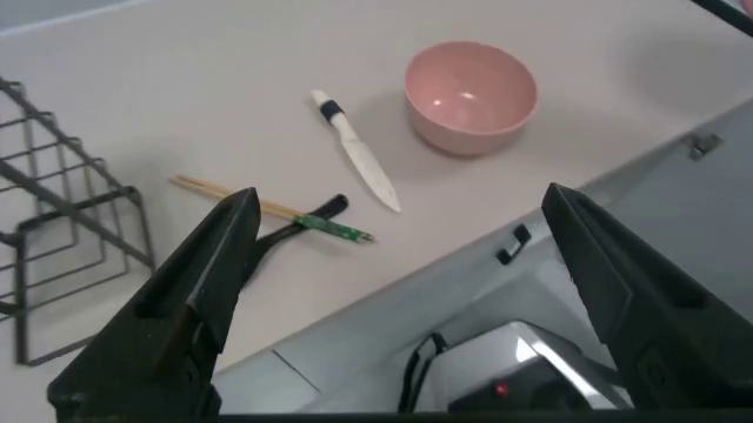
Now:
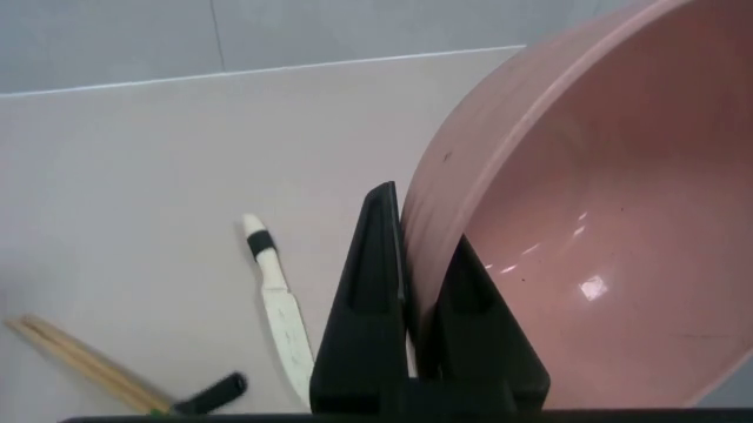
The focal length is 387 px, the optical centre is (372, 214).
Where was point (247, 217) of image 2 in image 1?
[315, 92]
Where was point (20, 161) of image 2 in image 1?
[117, 69]
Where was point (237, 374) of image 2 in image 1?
[340, 195]
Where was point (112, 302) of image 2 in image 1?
[234, 161]
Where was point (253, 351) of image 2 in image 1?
[346, 182]
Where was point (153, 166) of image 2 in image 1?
[222, 60]
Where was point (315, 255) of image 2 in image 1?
[374, 114]
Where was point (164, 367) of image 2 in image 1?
[287, 197]
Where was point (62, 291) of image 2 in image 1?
[196, 158]
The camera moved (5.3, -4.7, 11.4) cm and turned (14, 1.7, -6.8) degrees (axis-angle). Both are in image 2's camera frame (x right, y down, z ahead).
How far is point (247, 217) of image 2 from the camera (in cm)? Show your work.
In image 1: (315, 92)
Lens distortion: small
With the camera's turn undone = (315, 92) rotated by (-14, -1.7, 6.8) degrees = (315, 184)
Disparity in x = 315 - 247 = 68 px
Pixels from centre = 315 - 372 = -57 px
Depth = (focal length * move right - pixels from centre * move ahead) / disparity = (387 * 5.3 - (-57) * 11.4) / 68 = (2051.1 - (-649.8)) / 68 = 2700.9 / 68 = 39.7 cm
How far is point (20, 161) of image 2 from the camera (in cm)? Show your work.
In image 1: (117, 69)
Lens distortion: small
With the camera's turn undone = (117, 69) rotated by (-14, -1.7, 6.8) degrees = (131, 140)
Disparity in x = 131 - 20 = 111 px
Pixels from centre = 131 - 372 = -241 px
Depth = (focal length * move right - pixels from centre * move ahead) / disparity = (387 * 5.3 - (-241) * 11.4) / 111 = (2051.1 - (-2747.4)) / 111 = 4798.5 / 111 = 43.2 cm
